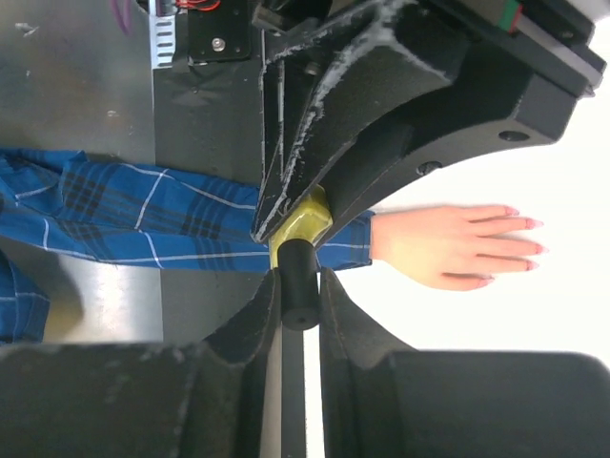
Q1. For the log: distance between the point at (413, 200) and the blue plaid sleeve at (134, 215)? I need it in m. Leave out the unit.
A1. 0.294

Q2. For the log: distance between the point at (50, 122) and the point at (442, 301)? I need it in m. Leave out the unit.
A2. 0.499

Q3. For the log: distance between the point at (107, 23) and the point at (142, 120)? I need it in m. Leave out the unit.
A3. 0.118

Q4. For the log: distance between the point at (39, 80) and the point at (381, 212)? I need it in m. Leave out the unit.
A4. 0.427

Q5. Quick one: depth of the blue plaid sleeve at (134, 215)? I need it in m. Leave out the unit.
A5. 0.375

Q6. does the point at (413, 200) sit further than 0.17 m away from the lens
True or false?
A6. True.

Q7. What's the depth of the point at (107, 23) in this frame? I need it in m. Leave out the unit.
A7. 0.422

